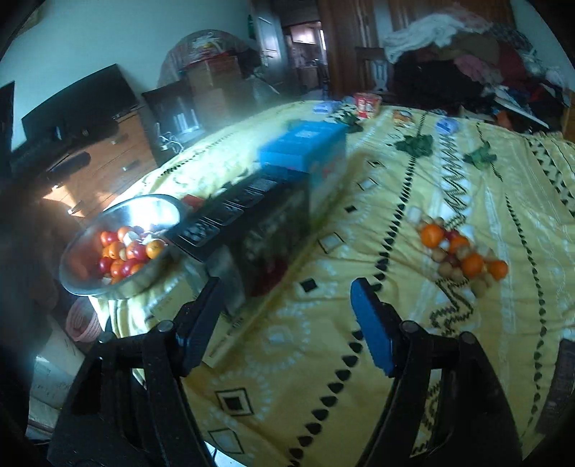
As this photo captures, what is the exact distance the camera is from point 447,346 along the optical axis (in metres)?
0.056

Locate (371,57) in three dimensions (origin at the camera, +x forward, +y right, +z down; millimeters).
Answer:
(1369, 759, -1483)

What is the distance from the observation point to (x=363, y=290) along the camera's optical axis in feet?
0.330

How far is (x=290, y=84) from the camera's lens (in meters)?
2.523

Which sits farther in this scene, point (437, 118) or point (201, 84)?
point (201, 84)

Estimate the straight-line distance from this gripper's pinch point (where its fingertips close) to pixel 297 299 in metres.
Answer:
0.161

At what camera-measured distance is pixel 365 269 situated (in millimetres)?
291

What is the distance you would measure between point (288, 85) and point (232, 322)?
2.938 m

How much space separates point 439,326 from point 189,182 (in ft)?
2.177

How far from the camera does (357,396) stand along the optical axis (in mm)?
173

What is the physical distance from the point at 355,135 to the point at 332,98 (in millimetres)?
1485

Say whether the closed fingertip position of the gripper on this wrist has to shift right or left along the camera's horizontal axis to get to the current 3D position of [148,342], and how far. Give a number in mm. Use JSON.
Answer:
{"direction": "left", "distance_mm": 49}

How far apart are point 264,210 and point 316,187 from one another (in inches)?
5.13

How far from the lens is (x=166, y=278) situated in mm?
307

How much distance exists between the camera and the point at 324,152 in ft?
1.055

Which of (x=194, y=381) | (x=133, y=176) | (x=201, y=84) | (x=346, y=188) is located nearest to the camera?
(x=194, y=381)

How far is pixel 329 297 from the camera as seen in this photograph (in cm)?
27.4

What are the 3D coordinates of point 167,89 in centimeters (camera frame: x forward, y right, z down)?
(136.7, -95.9, -114.5)

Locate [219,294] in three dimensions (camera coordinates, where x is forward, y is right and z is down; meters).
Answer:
(0.100, -0.031, 0.032)

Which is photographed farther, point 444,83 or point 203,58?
point 203,58

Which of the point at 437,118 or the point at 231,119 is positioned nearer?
the point at 437,118

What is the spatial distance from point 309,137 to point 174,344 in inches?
13.09

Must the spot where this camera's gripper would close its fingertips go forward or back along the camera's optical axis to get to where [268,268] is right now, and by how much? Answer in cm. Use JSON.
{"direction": "forward", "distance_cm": 13.4}

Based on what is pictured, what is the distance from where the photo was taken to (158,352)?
0.186 ft

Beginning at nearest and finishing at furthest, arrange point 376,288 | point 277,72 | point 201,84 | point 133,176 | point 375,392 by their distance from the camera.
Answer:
point 375,392, point 376,288, point 133,176, point 201,84, point 277,72

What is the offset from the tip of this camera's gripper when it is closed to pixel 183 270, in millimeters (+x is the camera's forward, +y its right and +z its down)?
(89, -109, 9)

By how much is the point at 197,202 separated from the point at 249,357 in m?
0.359
